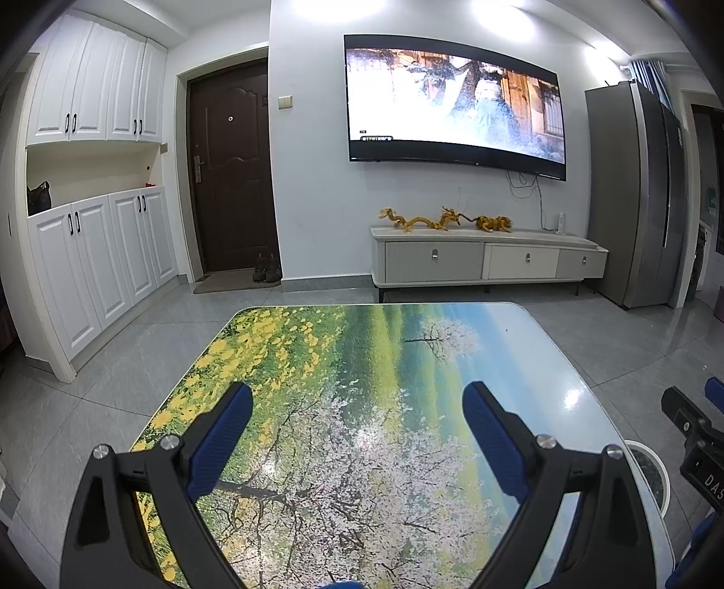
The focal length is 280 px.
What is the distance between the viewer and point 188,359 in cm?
119.5

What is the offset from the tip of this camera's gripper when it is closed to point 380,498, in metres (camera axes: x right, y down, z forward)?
(0.020, 0.130, 0.066)

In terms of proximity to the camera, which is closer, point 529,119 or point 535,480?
point 535,480

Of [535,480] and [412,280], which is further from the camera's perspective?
[412,280]

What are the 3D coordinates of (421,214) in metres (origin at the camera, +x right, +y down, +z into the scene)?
(0.397, -0.565, 1.648)

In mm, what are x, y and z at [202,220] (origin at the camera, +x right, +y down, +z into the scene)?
(-1454, -785, 2214)

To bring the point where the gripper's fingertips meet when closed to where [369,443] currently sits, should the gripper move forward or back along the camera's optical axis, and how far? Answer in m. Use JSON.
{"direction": "forward", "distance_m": 0.124}

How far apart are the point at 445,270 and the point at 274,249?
4.849ft

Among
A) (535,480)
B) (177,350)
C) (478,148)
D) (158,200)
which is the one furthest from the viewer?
(158,200)

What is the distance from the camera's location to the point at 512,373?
0.33 meters

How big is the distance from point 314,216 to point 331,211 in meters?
0.11

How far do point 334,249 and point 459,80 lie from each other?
4.563 ft

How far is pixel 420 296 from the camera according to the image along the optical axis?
1661 millimetres

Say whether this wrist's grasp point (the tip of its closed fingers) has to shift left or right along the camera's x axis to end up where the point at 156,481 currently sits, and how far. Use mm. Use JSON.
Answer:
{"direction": "left", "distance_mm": 51}

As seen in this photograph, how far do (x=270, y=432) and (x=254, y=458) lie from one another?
0.04m

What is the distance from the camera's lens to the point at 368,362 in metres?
0.38

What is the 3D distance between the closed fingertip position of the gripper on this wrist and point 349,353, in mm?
270

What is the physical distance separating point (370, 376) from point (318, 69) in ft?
5.89

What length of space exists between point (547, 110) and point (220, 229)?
9.378 ft

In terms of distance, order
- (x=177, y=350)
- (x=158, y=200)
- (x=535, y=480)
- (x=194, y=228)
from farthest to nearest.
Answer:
(x=194, y=228)
(x=158, y=200)
(x=177, y=350)
(x=535, y=480)

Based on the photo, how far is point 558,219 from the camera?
1.64 m

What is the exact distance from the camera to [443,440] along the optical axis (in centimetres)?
24.9

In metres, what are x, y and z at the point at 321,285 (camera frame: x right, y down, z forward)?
(-0.247, -0.131, 1.844)

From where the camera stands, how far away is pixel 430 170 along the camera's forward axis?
1524 mm

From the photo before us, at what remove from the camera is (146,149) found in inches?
62.07

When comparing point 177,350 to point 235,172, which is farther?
point 235,172

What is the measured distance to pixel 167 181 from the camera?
182.4 centimetres
